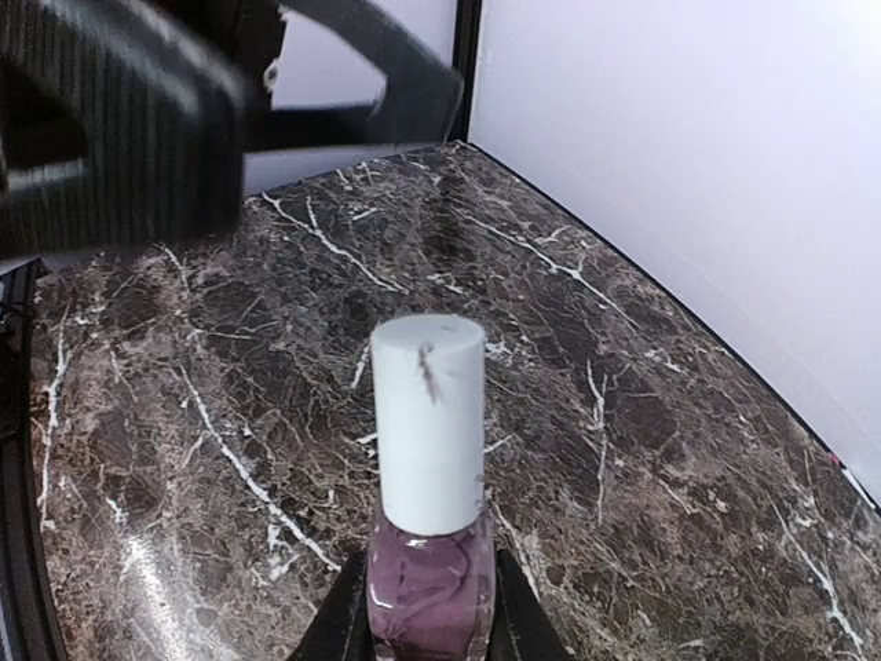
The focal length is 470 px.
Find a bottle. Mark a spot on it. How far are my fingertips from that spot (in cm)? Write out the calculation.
Where the fingertips would meet: at (428, 571), depth ≈ 9.4 cm
Bottle: at (432, 554), depth ≈ 6.7 cm
Ahead = object depth - fingertip depth = 6.7 - 9.4 = -2.7 cm
Right of the fingertips ≈ 0.1 cm
Down from the fingertips ≈ -1.8 cm
Straight-line distance = √(ahead² + right² + down²) = √((-2.7)² + 0.1² + (-1.8)²) = 3.2 cm
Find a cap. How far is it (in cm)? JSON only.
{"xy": [427, 354], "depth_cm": 5.9}
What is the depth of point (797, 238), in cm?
38.4
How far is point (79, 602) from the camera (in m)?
0.255
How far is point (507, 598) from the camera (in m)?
0.068
